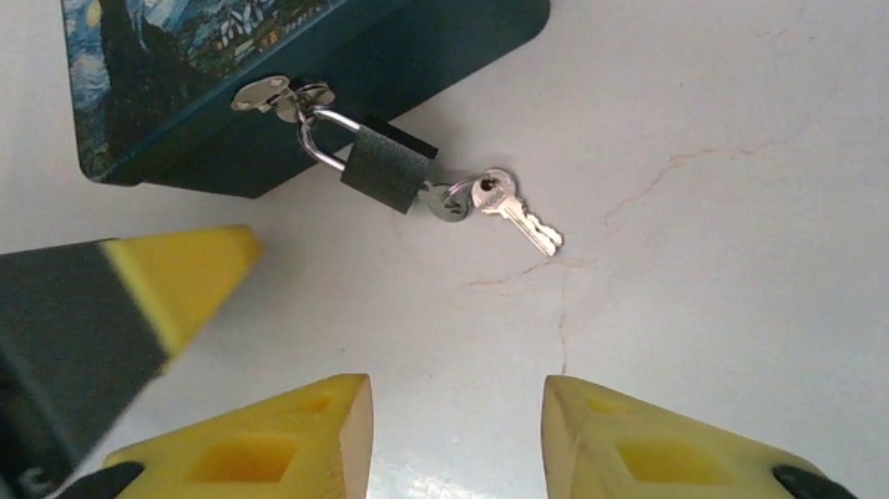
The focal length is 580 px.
Report the distance the small dark padlock at [387, 167] lies ahead of the fingertips along the gripper's heading.
Approx. 119 mm.
how much to nudge the hand left or right for the small dark padlock at [387, 167]
Around 24 mm left.
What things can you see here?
A painted tin, a padlock, keys, and yellow and black gripper fingers.
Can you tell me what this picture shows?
A dark tin with a painted lid is fastened with a padlock that has keys in it, lying on a pale surface near yellow and black gripper fingers.
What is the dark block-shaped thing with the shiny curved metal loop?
It is a padlock.
The gripper tips — how far from the painted blue tin at [275, 5]?
The fingertips are 130 mm from the painted blue tin at [275, 5].
